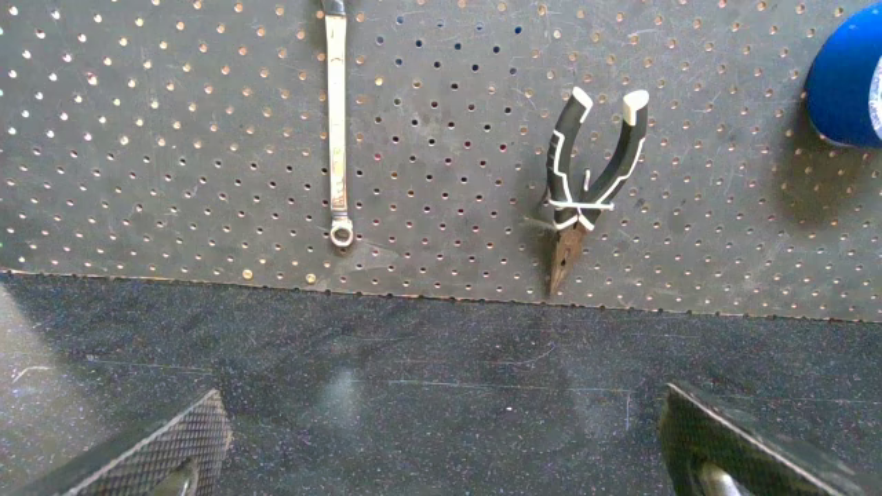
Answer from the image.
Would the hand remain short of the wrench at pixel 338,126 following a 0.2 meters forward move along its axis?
yes
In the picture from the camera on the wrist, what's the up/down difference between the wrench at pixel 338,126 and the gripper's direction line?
up 0.012 meters
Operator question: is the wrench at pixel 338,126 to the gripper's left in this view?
yes
